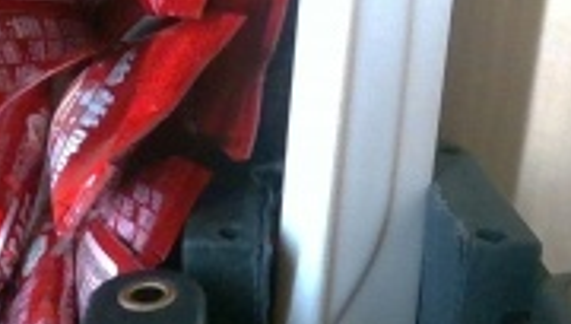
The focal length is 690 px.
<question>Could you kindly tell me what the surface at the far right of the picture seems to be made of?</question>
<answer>It seems to be made of pale wood or a wood-look material.</answer>
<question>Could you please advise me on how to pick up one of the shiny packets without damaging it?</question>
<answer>Grip it gently by an edge and lift slowly so that the wrapper doesn't tear.</answer>
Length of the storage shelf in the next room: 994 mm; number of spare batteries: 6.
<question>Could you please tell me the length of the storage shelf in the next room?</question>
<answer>The storage shelf in the next room is 994 mm long.</answer>
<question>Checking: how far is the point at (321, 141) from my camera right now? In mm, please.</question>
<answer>81</answer>
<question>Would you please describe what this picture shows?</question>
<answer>A pile of shiny red packets with pale printing sits on the left, beside an upright white panel with dark, blocky parts on either side of it and a pale wood-like surface behind on the right.</answer>
